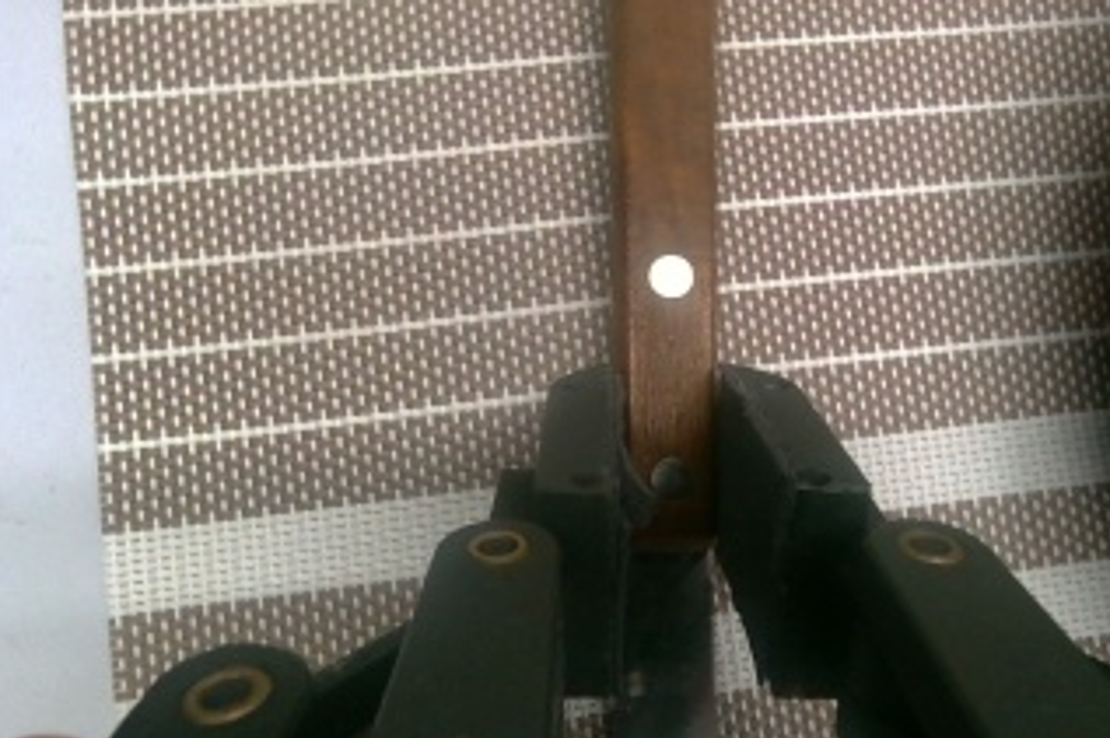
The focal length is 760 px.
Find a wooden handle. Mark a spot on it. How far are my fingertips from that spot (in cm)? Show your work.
Where the fingertips would meet: at (656, 433), depth ≈ 11.2 cm
Wooden handle: at (646, 365), depth ≈ 9.3 cm
Ahead = object depth - fingertip depth = 9.3 - 11.2 = -1.9 cm
Right of the fingertips ≈ -0.3 cm
Down from the fingertips ≈ -0.9 cm
Straight-line distance = √(ahead² + right² + down²) = √((-1.9)² + (-0.3)² + (-0.9)²) = 2.1 cm
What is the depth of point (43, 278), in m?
0.108
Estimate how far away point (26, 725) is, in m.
0.103
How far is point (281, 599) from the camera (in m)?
0.106
